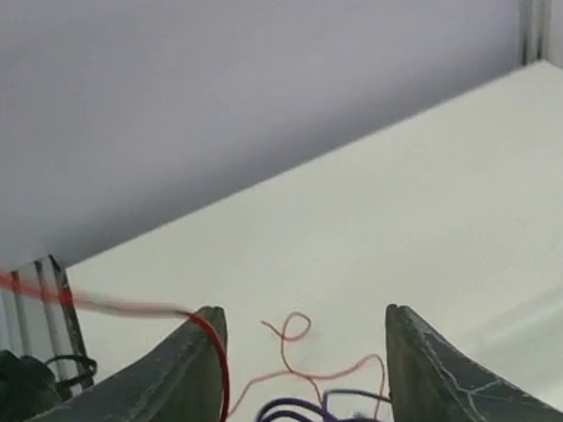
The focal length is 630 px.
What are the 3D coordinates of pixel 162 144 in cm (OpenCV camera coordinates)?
(-14.2, -7.8, 76.6)

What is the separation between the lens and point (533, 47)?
89.7 cm

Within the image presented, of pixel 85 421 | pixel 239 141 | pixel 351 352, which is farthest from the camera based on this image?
pixel 239 141

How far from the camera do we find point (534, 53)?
2.956ft

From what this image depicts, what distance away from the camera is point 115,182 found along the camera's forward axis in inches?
30.23

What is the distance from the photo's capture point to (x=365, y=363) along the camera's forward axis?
556 millimetres

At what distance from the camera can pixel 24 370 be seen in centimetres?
45.4

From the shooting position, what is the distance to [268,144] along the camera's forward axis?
2.707 feet

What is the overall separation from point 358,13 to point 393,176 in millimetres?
206

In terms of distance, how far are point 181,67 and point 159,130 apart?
79 mm

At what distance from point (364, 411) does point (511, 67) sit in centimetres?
61.4

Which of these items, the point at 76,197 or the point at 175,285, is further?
the point at 76,197

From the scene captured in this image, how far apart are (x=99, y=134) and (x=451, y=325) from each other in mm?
442

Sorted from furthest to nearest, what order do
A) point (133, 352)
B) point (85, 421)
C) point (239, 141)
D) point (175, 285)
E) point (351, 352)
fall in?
point (239, 141) > point (175, 285) > point (133, 352) > point (351, 352) > point (85, 421)

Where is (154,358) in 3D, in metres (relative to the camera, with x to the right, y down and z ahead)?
(-0.021, 0.025, 0.106)

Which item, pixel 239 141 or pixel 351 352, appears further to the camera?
pixel 239 141

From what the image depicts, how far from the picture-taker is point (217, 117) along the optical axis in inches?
30.60

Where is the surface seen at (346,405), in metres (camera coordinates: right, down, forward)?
(0.056, 0.166, 0.527)

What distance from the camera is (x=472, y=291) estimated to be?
0.59m

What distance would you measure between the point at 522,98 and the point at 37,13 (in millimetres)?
588

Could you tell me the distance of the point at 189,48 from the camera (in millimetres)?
721

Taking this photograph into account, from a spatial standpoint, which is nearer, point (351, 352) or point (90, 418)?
point (90, 418)
